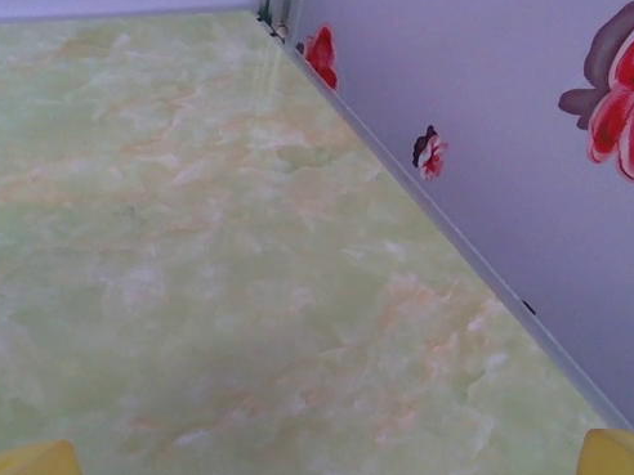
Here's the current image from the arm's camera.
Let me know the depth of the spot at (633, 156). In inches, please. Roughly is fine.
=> Estimated at 12 in.
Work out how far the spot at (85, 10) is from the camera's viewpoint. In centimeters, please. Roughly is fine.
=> It's about 46 cm away.
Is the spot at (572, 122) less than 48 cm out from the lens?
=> yes
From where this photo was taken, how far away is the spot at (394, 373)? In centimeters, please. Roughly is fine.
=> The depth is 27 cm.
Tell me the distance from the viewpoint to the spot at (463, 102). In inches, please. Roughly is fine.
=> The spot at (463, 102) sits about 16 in away.
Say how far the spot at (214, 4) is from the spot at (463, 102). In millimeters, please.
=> That's roughly 283 mm.
